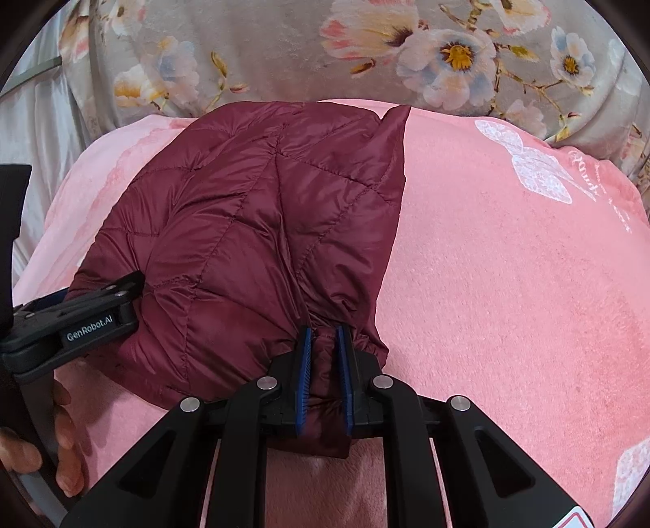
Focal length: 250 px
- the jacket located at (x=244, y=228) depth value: 13.1 centimeters
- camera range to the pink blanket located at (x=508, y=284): 14.9 centimeters
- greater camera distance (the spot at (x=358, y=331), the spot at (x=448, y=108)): the spot at (x=448, y=108)
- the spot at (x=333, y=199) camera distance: 12.3 centimeters
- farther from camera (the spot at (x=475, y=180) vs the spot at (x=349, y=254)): the spot at (x=475, y=180)
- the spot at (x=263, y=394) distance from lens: 6.8 centimeters
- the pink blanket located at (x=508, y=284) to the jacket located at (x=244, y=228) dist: 18.1 centimeters
